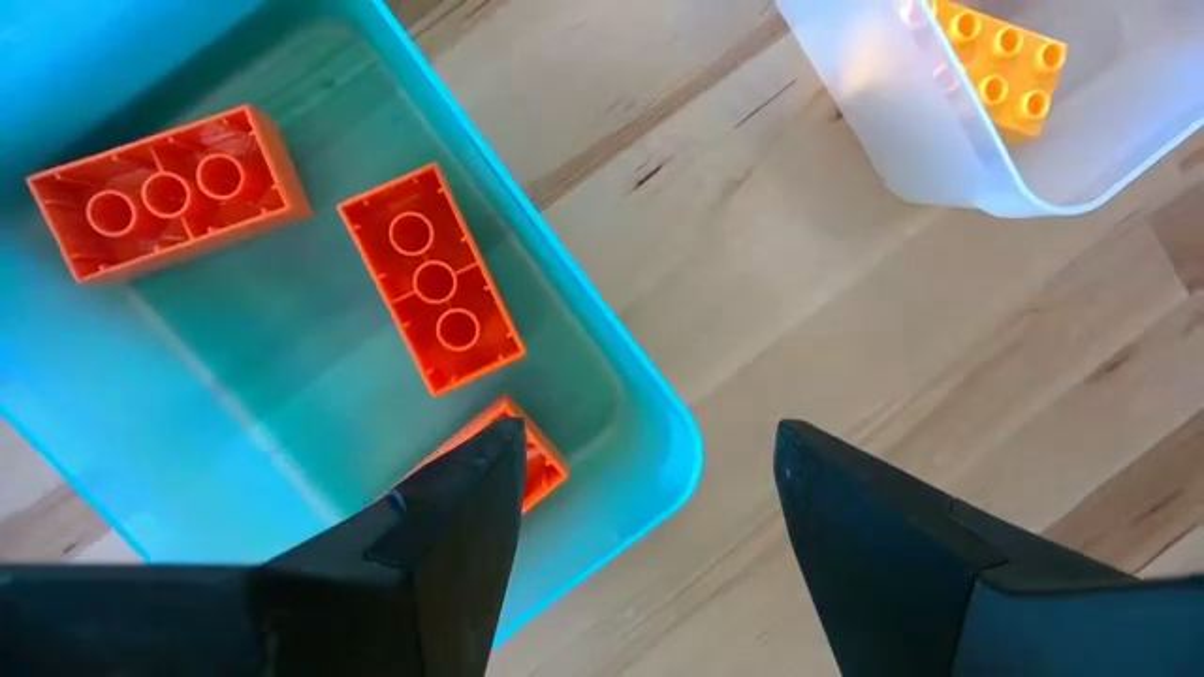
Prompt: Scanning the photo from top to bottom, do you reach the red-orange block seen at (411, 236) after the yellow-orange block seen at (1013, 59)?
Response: yes

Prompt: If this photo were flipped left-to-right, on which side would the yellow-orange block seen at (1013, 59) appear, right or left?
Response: left

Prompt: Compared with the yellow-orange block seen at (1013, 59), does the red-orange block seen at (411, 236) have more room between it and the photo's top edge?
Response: yes

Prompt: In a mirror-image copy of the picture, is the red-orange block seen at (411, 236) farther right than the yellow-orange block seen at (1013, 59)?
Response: yes

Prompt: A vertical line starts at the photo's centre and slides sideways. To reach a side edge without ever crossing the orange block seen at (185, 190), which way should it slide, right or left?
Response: right

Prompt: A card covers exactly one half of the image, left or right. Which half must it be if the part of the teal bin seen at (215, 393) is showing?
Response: right

